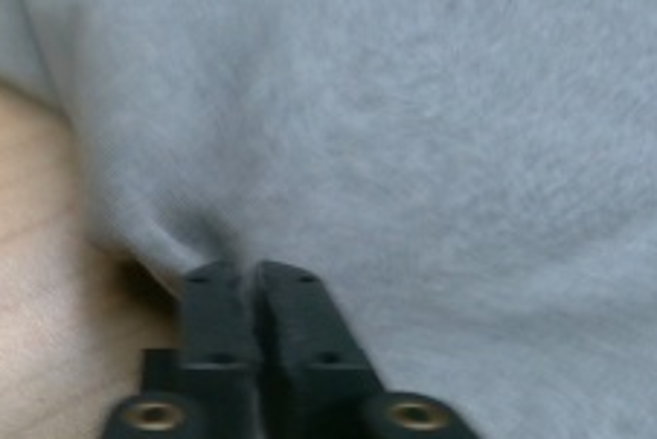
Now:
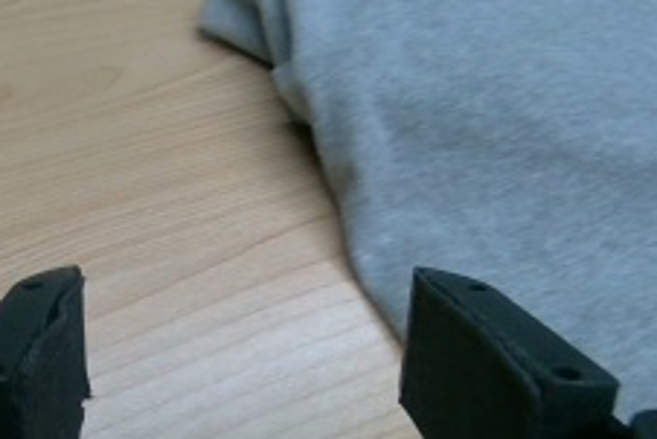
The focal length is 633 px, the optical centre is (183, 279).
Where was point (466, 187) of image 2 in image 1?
[206, 185]
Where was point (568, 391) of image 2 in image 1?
on the gripper
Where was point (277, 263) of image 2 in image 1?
out of view
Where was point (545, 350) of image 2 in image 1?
on the gripper
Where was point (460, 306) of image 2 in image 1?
on the gripper
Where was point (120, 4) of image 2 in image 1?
out of view
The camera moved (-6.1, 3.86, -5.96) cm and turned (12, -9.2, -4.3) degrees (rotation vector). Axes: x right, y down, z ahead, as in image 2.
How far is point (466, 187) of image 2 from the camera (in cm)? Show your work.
Same point in image 1: (206, 185)
Lens distortion: small
Corrected for the turn = (206, 185) rotated by (-12, 9.2, 4.3) degrees = (311, 324)
Shift in x = 311 - 466 = -155 px
Pixels from centre = 311 - 183 = 128 px
Depth = (focal length * move right - pixels from centre * move ahead) / shift = (633 * (-6.1) - 128 * (-5.96)) / (-155) = (-3861.3 - (-762.88)) / (-155) = -3098.42 / (-155) = 20.0 cm
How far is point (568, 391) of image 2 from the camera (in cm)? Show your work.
Same point in image 1: it moves with the camera, so can't triangulate
Depth by eye: about 6.6 cm
